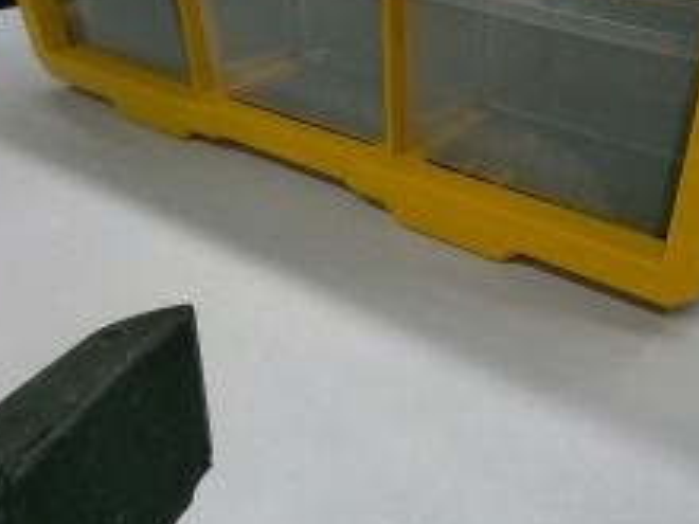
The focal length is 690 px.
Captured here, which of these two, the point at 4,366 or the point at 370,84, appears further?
the point at 370,84

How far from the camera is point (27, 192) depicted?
0.331 metres

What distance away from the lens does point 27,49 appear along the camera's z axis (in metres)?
0.512

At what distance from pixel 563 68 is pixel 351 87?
10.0cm

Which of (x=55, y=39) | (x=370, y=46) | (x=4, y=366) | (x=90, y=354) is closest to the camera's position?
(x=90, y=354)

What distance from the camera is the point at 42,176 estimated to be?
34.4 centimetres

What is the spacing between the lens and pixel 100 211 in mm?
312

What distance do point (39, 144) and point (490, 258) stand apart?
241mm

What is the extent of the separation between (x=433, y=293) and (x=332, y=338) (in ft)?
0.135

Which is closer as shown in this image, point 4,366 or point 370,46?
point 4,366

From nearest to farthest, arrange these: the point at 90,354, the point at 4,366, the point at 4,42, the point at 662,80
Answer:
the point at 90,354 → the point at 662,80 → the point at 4,366 → the point at 4,42

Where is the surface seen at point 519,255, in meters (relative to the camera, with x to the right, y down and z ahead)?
(0.066, -0.002, 0.262)

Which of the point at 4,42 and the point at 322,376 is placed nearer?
the point at 322,376

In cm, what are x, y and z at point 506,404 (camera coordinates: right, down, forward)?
(4.6, 4.2, 19.7)

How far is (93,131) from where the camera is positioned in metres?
0.385

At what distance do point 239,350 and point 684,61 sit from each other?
163 millimetres

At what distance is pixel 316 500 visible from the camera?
17.6cm

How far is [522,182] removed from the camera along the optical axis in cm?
25.5

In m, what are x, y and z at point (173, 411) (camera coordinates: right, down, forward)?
(-0.021, 0.018, 0.087)

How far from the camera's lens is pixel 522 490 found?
0.171 m

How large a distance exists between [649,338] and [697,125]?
0.234ft

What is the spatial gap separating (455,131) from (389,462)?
136mm

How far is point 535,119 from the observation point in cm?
24.0
